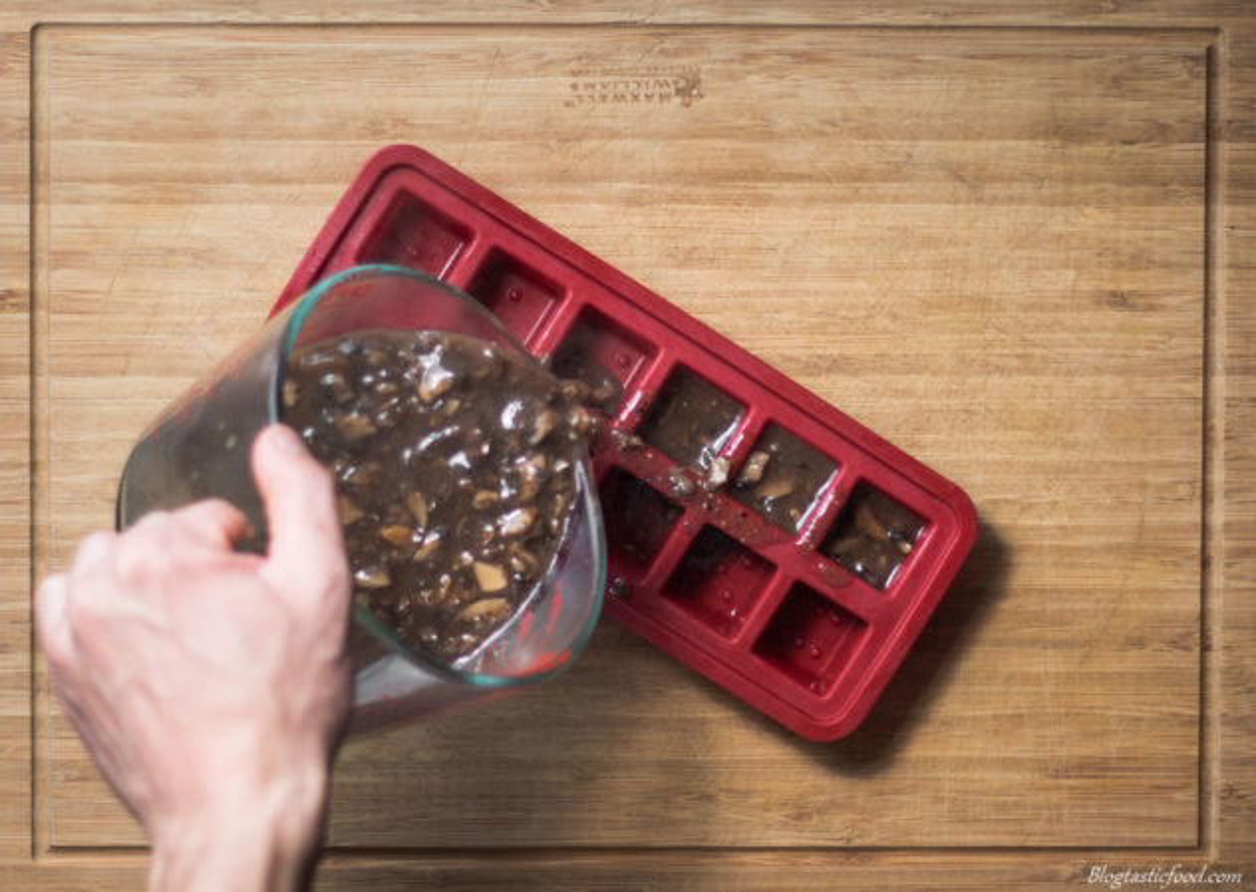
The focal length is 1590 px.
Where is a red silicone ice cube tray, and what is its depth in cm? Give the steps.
Position in the image: (692, 455)
Edge pixels: (370, 163), (901, 658)
Apparent size = sqrt((901 - 370)^2 + (658 - 163)^2) = 726 px
True size: about 22.9 cm
Distance from the camera = focal length * true size / apparent size = 1590 * 22.9 / 726 = 50.2 cm
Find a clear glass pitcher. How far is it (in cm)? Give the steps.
Position in the image: (225, 471)
Edge pixels: (233, 356), (547, 674)
Apparent size = sqrt((547 - 233)^2 + (674 - 356)^2) = 447 px
True size: about 12.0 cm
Distance from the camera = focal length * true size / apparent size = 1590 * 12.0 / 447 = 42.7 cm
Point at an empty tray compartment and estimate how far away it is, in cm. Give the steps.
Position in the image: (718, 581)
Edge pixels: (686, 553), (752, 608)
Apparent size = sqrt((752 - 686)^2 + (608 - 553)^2) = 86 px
True size: about 2.8 cm
Distance from the camera = focal length * true size / apparent size = 1590 * 2.8 / 86 = 51.8 cm
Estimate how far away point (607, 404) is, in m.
0.503
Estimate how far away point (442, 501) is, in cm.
44.0
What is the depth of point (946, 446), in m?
0.528
